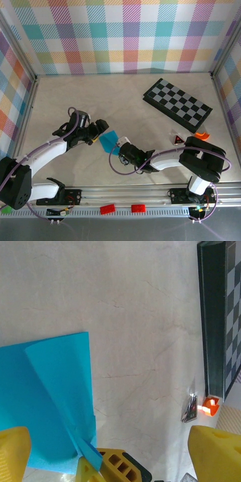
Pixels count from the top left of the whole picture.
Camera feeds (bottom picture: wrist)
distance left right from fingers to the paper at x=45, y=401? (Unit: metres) 0.06 m left
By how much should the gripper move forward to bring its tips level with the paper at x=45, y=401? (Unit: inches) 3 in
